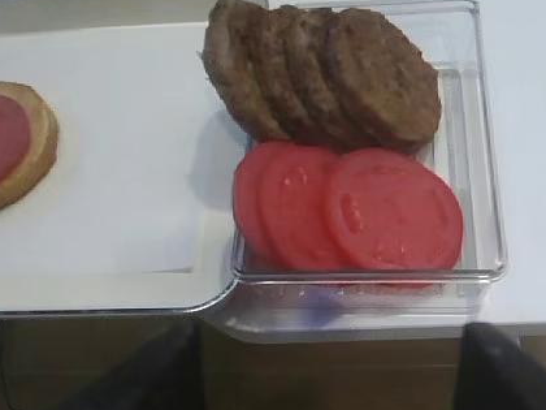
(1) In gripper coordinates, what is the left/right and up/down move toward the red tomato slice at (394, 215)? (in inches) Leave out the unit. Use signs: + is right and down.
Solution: +1.4, +1.8
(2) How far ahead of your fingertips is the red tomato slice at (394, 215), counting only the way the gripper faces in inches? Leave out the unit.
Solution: 8.4
